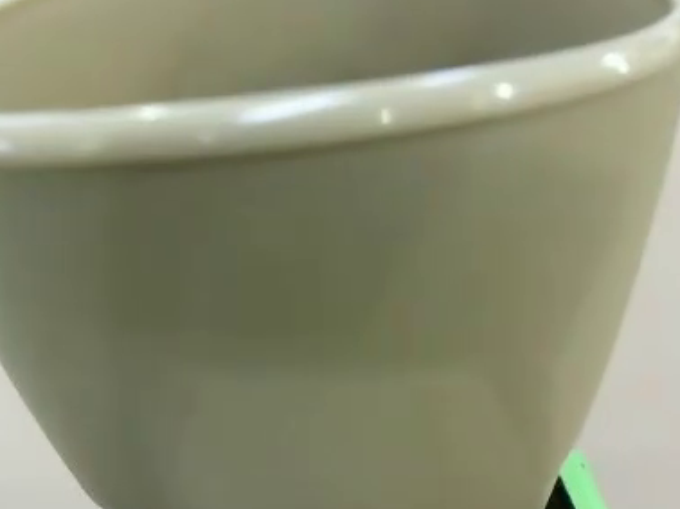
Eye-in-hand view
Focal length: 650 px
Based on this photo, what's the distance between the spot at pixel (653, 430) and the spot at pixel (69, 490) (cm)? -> about 19.9 cm
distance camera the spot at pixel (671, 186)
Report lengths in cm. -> about 33.2 cm
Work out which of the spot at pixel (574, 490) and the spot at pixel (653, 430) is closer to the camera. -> the spot at pixel (574, 490)
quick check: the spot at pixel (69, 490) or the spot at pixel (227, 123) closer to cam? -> the spot at pixel (227, 123)
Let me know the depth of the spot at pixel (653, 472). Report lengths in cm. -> about 18.6 cm
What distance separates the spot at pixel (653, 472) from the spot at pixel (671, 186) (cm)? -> about 20.0 cm
